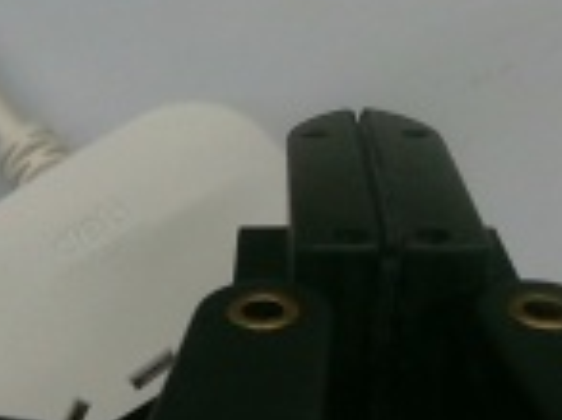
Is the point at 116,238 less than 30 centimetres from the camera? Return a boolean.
True

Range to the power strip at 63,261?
Roughly 13.4 centimetres

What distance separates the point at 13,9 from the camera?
Roughly 19.7 centimetres

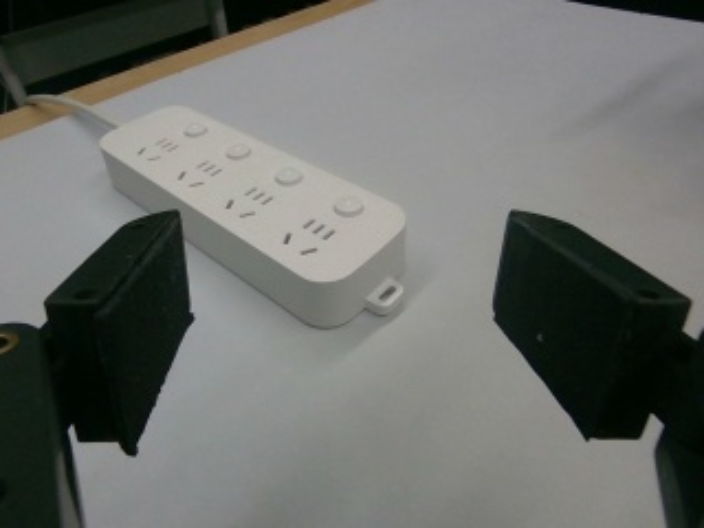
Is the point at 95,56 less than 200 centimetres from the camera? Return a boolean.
True

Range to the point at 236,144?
Roughly 28.3 centimetres

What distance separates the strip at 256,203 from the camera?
Roughly 24.3 centimetres

